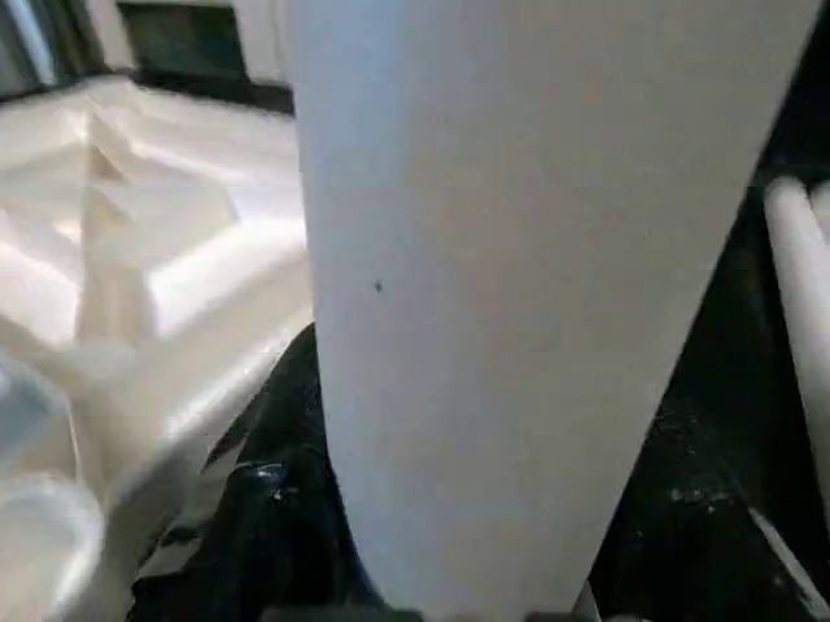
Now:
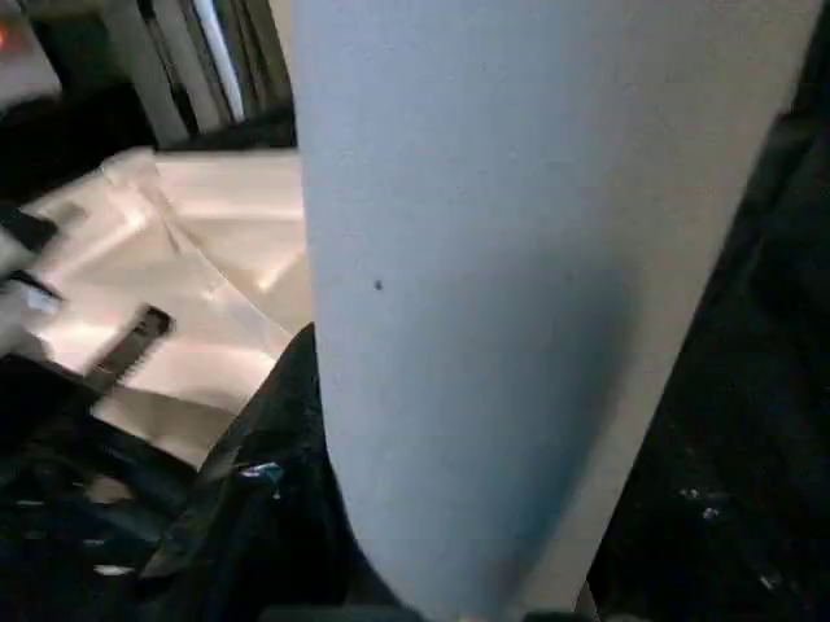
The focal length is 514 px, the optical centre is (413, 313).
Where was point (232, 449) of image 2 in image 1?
on the gripper
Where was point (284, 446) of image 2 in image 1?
on the gripper
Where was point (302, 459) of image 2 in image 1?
on the gripper
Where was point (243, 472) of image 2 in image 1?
on the gripper
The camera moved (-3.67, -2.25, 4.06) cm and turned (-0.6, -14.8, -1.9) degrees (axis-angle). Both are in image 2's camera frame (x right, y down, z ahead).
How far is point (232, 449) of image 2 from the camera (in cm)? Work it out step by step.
Same point in image 1: it moves with the camera, so can't triangulate
Depth by eye: about 6.6 cm
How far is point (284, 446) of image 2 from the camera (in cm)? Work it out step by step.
Same point in image 1: it moves with the camera, so can't triangulate
Depth by eye: about 6.6 cm
